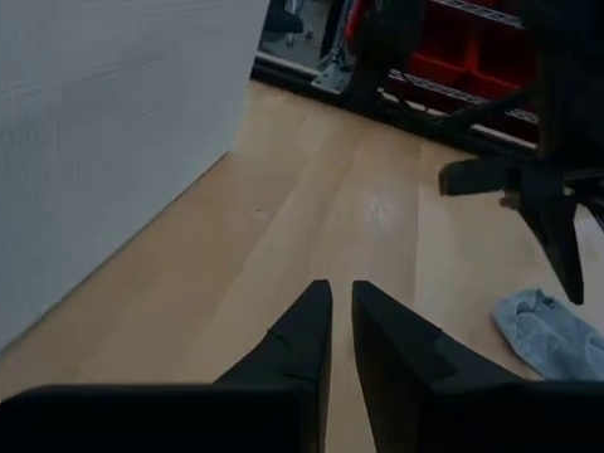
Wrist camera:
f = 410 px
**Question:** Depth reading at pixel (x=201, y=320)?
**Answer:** It's 24.6 cm away.

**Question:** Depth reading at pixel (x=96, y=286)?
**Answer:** It's 24.5 cm away.

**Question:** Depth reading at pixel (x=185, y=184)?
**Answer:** It's 33.8 cm away.

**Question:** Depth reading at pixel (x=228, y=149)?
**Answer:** It's 41.2 cm away.

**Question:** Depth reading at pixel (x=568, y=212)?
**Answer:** It's 23.8 cm away.

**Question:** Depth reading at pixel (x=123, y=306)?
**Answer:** It's 24.0 cm away.

